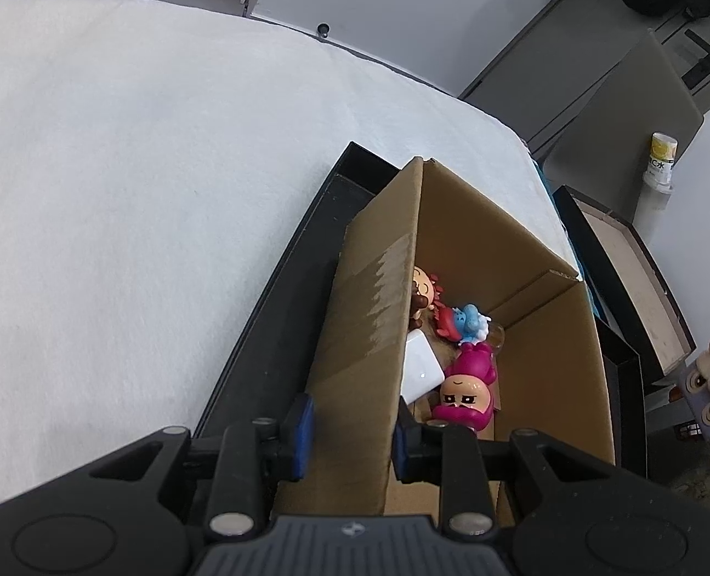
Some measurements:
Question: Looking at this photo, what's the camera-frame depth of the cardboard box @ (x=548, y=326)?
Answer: about 10.6 in

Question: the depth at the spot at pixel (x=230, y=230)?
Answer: about 10.0 in

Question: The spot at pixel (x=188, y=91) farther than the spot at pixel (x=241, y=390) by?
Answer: about 3.7 in

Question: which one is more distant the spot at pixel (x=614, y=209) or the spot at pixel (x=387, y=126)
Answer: the spot at pixel (x=614, y=209)

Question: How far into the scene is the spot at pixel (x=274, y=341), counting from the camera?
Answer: about 8.8 in

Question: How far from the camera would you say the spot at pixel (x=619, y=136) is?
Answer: about 26.0 in

